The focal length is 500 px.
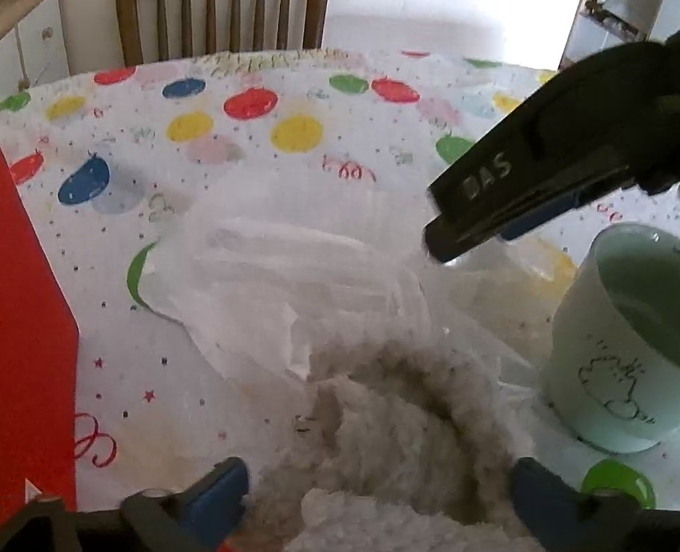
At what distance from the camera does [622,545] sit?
0.210 feet

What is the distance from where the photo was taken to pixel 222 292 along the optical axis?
241 millimetres

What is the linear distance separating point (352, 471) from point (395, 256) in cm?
16.1

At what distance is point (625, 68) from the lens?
0.086 m

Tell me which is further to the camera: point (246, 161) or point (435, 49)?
point (435, 49)

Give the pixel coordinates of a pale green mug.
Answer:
(644,349)

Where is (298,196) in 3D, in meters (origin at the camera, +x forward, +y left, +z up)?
(0.298, 0.025, 0.048)

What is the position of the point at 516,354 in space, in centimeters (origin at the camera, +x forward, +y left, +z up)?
(22.7, -8.4, -3.6)

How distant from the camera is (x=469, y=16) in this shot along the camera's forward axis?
1.115 metres

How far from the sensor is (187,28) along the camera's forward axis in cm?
96.4

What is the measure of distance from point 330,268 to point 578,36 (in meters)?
3.042

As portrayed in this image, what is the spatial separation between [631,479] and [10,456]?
238 mm

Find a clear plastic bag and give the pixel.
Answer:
(278, 276)

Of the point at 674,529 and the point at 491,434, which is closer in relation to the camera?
the point at 674,529

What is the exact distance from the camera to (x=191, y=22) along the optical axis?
0.960 metres

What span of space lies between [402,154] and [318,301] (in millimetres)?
152

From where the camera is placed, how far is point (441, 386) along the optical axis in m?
0.147

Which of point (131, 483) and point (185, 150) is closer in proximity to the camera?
point (131, 483)

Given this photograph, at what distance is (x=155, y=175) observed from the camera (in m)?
0.310
